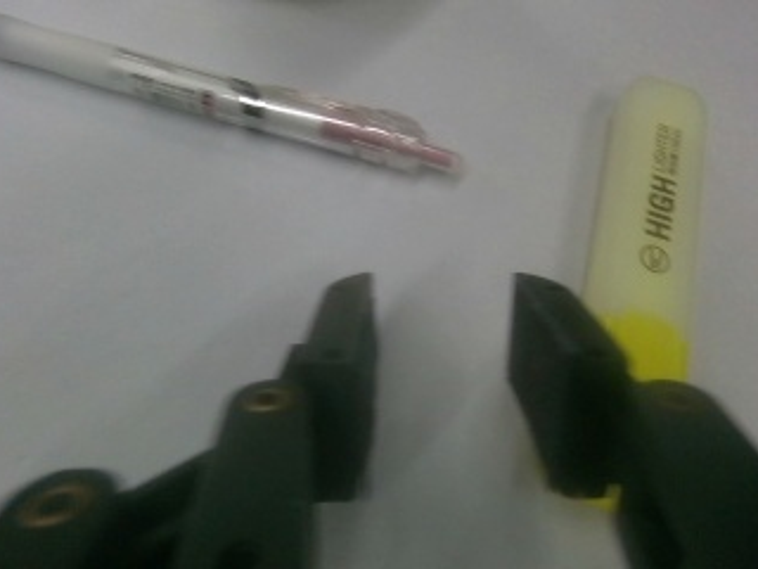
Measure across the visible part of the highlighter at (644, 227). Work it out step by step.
Real size ~ 2.6 cm
Edges: (593, 224), (697, 232)
Apparent size = sqrt((697 - 593)**2 + (232 - 224)**2) = 104 px
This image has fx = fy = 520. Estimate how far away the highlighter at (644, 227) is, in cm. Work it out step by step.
Depth = focal length * real size / apparent size = 520 * 2.6 / 104 = 13.0 cm
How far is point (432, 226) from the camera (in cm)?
13.7
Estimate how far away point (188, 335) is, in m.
0.118
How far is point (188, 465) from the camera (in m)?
0.065
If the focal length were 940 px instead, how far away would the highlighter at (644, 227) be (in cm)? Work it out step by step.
Depth = focal length * real size / apparent size = 940 * 2.6 / 104 = 23.5 cm
